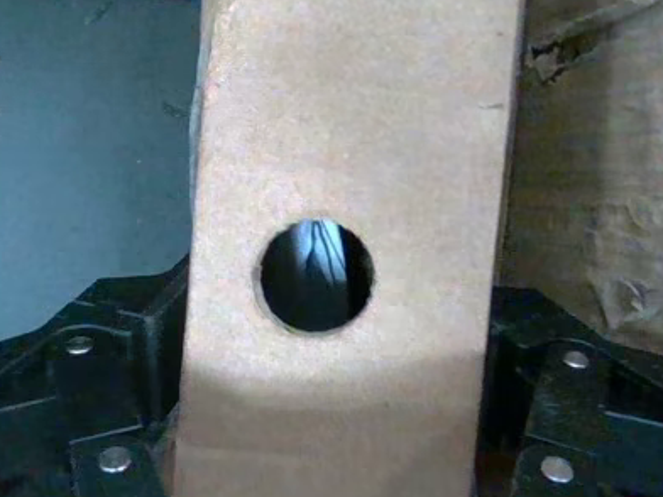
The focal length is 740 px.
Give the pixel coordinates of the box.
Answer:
(362,117)

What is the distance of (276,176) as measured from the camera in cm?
11.7

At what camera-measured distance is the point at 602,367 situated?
0.115 m

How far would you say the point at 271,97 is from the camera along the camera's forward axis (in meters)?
0.116

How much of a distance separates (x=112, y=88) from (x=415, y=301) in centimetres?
15.9

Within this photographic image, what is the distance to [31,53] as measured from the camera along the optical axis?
233mm

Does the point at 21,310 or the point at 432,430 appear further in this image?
the point at 21,310

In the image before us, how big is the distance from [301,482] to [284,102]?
0.062 m

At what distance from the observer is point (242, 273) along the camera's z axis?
0.118 meters

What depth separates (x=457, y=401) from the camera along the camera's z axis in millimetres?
123

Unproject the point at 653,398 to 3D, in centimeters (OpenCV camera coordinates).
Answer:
(4.6, 2.2, 11.1)

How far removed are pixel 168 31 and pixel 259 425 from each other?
6.37 inches

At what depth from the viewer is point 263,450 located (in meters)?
0.121

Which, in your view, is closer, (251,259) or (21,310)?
(251,259)

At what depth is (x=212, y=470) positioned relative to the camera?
0.121 m

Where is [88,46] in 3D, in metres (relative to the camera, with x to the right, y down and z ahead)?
(-0.080, -0.067, 0.236)

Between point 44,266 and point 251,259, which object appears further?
point 44,266
